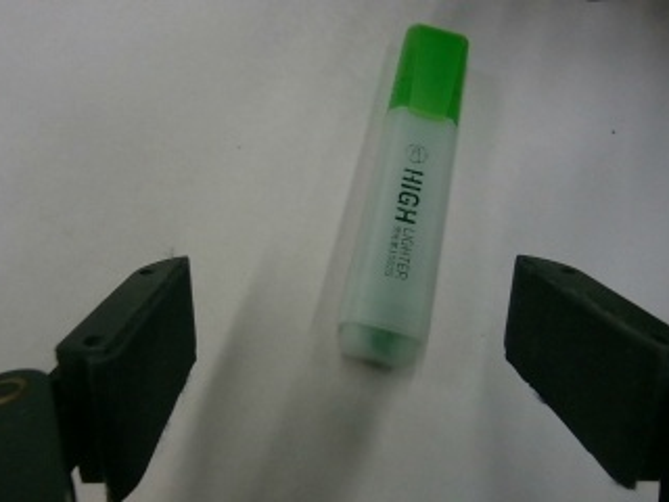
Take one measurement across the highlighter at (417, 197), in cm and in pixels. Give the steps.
Real span ≈ 2.4 cm
Opposite edges: (368, 190), (445, 201)
Span in the image = √((445 − 368)² + (201 − 190)²) = 78 px
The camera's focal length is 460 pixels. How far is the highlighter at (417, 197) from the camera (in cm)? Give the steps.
Distance from the camera = focal length × real span / span in the image = 460 × 2.4 / 78 = 14.2 cm
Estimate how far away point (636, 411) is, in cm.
6.7
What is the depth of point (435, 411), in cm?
13.0
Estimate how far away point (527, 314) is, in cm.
9.1
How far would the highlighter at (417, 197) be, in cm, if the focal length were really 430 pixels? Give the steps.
Distance from the camera = focal length × real span / span in the image = 430 × 2.4 / 78 = 13.2 cm
